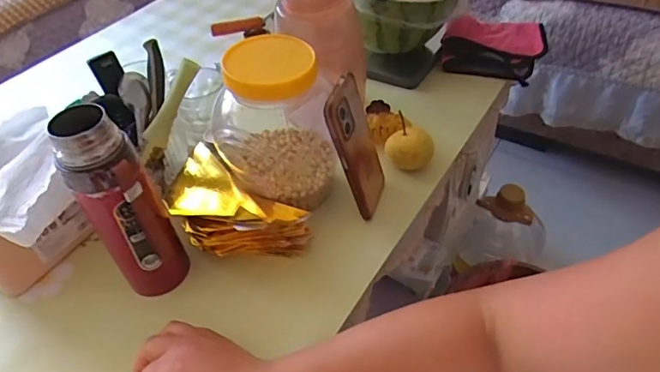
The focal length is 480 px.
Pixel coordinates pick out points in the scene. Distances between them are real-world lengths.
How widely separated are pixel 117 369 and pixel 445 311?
33.4 centimetres

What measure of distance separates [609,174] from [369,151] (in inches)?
38.63

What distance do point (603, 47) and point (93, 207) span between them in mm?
1058

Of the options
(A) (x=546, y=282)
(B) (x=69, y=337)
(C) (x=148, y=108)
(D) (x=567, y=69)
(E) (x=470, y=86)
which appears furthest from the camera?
(D) (x=567, y=69)

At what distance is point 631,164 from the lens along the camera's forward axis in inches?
48.55

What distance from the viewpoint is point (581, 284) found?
33.5cm

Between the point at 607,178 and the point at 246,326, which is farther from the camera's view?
the point at 607,178

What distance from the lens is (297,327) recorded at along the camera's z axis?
0.53 m

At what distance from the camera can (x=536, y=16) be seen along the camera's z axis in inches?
43.03

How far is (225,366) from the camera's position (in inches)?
15.55

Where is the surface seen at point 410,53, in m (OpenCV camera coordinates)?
(0.138, -0.227, 0.818)

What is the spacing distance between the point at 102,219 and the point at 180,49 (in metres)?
0.55

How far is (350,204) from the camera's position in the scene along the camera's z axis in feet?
1.97

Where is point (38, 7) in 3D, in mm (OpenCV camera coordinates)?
(-775, -475, 1264)

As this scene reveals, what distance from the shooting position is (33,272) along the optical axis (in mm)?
529

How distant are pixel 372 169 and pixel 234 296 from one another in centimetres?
22.4

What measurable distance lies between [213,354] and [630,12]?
1095 millimetres

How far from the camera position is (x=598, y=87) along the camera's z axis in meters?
1.08

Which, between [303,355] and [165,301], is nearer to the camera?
[303,355]

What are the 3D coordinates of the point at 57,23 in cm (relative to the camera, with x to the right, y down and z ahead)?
(-72.5, -43.2, 126.5)

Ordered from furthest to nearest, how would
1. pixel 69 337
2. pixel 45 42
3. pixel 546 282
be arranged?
pixel 45 42
pixel 69 337
pixel 546 282

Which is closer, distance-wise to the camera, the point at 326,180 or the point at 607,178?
the point at 326,180

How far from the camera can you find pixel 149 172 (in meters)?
0.58
